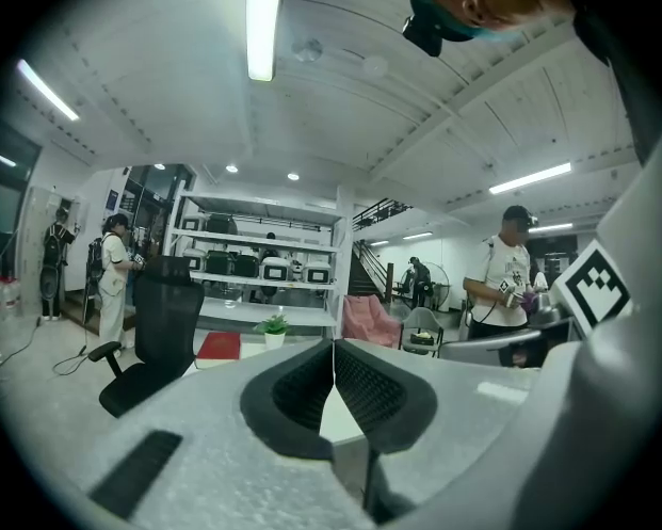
<question>Give a pixel on a plant, and its distance along the optical axis in centimeters.</question>
<answer>(274, 328), 75 cm</answer>
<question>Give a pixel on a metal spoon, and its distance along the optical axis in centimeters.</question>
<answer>Not in this picture</answer>
